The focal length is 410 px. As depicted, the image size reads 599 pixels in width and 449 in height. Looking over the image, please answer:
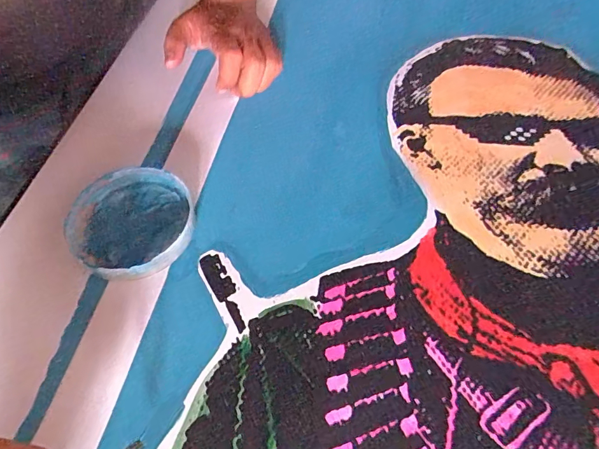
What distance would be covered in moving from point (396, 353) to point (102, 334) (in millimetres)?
181

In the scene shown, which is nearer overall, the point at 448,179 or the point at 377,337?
the point at 377,337

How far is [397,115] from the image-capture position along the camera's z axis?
1.191ft

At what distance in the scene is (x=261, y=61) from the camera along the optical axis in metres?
0.353

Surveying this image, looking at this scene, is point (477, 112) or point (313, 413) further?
point (477, 112)

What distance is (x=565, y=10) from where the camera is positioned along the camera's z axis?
527 mm

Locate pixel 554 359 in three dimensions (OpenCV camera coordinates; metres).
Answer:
(0.140, 0.075, 0.243)

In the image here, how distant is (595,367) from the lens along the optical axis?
0.241 metres

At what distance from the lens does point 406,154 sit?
0.339 metres

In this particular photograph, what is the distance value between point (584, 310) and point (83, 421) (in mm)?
295

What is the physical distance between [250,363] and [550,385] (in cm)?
16.4

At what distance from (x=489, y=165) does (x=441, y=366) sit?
16.7 centimetres

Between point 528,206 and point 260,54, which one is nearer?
point 528,206

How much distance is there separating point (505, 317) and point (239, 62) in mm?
275

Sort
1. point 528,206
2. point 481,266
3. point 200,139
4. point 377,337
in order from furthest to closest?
point 200,139, point 528,206, point 481,266, point 377,337

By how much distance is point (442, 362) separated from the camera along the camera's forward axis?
0.800 ft

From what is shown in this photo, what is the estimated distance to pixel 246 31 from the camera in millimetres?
366

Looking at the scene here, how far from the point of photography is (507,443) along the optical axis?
0.726 feet

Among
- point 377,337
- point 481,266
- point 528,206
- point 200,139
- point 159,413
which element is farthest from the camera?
point 200,139

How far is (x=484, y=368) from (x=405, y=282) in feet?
0.209

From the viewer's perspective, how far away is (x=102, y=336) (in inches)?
9.90

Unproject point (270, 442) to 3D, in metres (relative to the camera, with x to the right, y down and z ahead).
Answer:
(-0.016, 0.116, 0.218)

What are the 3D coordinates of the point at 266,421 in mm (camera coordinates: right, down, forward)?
(-18, 107, 223)
